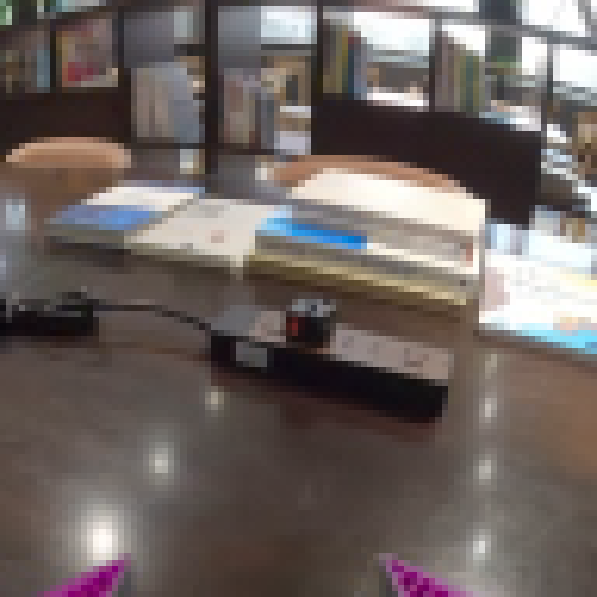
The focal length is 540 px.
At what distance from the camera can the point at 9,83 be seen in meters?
2.20

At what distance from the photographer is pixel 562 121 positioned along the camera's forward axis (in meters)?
5.04

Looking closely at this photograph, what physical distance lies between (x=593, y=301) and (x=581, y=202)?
1.24 m

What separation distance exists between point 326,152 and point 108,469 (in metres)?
1.62

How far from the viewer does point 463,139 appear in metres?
1.65

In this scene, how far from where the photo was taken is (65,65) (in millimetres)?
2067

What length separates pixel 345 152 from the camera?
1.81 m

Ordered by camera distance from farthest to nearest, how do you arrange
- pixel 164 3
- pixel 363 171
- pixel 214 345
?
1. pixel 164 3
2. pixel 363 171
3. pixel 214 345

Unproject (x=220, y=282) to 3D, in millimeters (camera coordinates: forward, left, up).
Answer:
(643, 91, 20)

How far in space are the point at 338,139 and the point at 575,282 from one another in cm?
123.9

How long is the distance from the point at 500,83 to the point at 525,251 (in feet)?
17.08

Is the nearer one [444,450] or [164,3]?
[444,450]

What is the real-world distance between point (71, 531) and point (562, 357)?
50.5 centimetres

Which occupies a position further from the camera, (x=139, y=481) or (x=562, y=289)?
(x=562, y=289)

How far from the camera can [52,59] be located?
2046 millimetres

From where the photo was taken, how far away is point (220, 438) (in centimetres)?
40.2

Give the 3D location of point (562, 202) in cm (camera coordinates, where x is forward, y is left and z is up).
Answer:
(167.9, -90.1, 34.4)

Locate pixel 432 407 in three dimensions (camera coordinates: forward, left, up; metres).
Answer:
(0.446, -0.115, -0.090)

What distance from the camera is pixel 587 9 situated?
4.790ft

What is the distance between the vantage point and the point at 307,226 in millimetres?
671

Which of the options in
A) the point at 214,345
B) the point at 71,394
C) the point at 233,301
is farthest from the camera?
the point at 233,301

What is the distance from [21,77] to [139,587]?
256.3 cm

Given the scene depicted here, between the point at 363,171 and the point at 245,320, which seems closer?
the point at 245,320
